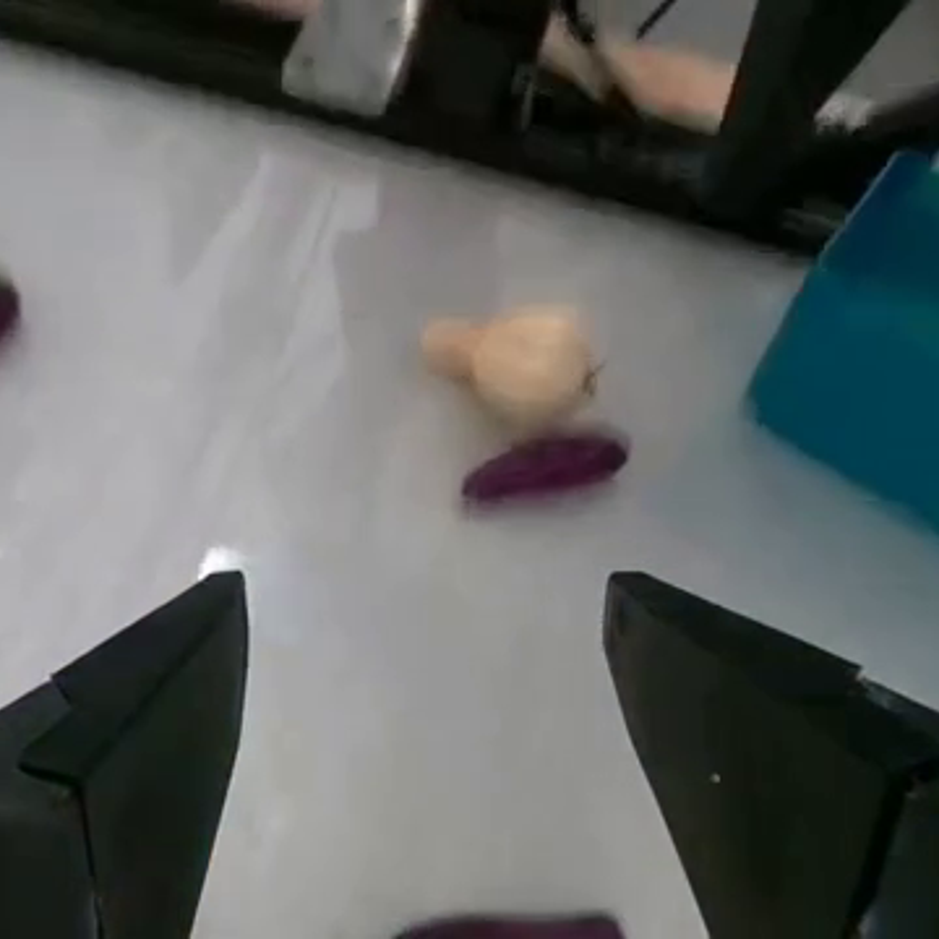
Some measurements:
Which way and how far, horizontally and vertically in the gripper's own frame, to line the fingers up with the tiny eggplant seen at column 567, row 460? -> Right by 2.4 inches, then down by 1.3 inches.
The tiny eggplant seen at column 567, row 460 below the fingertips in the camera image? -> No.
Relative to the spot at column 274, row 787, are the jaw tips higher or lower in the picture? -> Higher.
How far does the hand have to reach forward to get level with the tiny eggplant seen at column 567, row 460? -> 6.6 inches.
